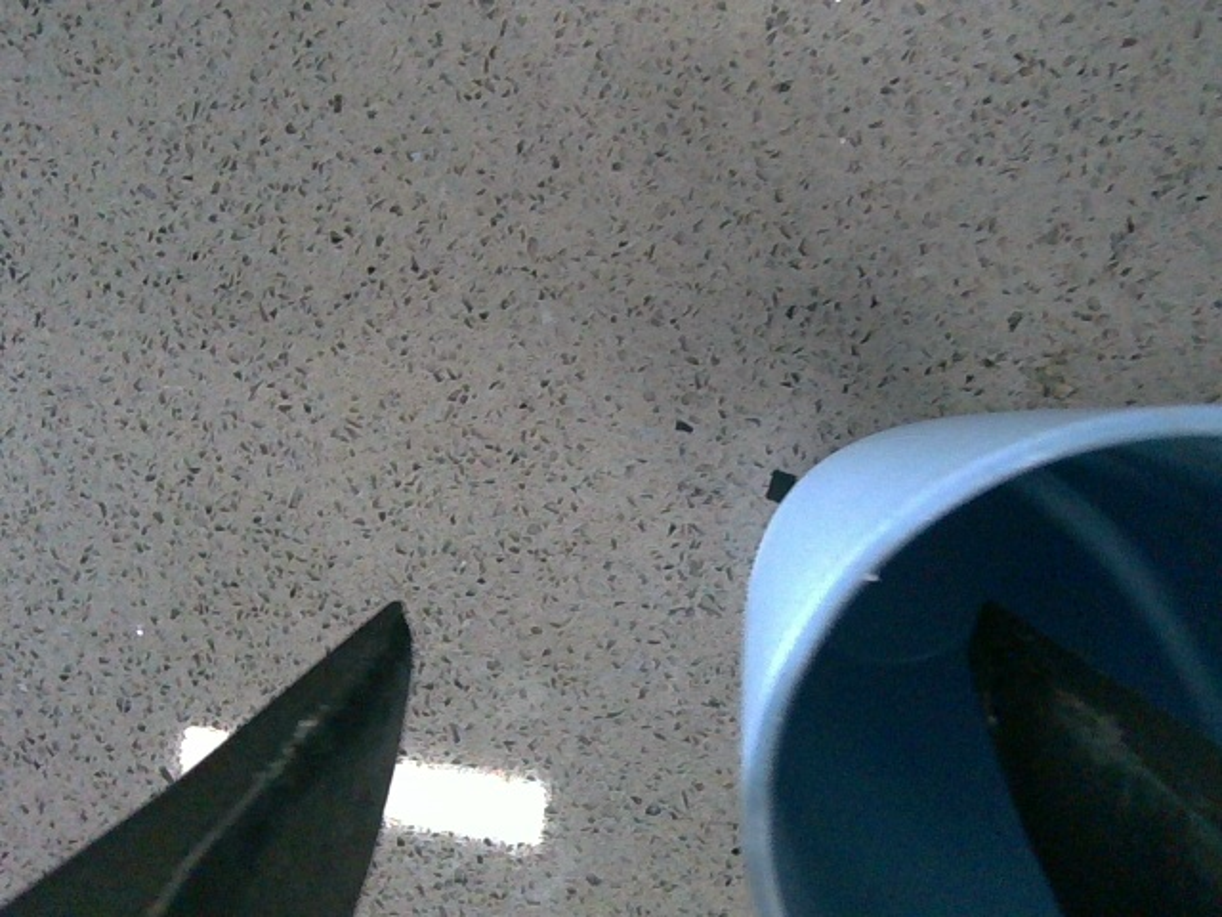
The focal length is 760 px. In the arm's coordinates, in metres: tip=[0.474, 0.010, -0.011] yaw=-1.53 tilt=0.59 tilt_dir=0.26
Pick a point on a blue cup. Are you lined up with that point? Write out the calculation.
Blue cup: at (802, 633)
Spot straight below the gripper: (689, 580)
Error right in the picture ≈ 0.012 m
Error up in the picture ≈ 0.006 m (measured parallel to the ground, though from here the point appears below the landing spot)
Picture right, in the arm's axes = (cos(yaw), sin(yaw)) = (cos(-1.53), sin(-1.53)) = (0.041, -0.999)
Picture up, in the arm's axes = (-sin(yaw), cos(yaw)) = (0.999, 0.041)
Move = error right · picture right + error up · picture up = 0.012 · (0.041, -0.999) + 0.006 · (0.999, 0.041) = (0.006, -0.012) m
Target = tip + move = (0.474, 0.010) + (0.006, -0.012) = (0.480, -0.002) m
Distance to move = √(0.006² + (-0.012)²) = 0.013 m
Lined up (within 0.02 m)? 0.013 < 0.02, so yes
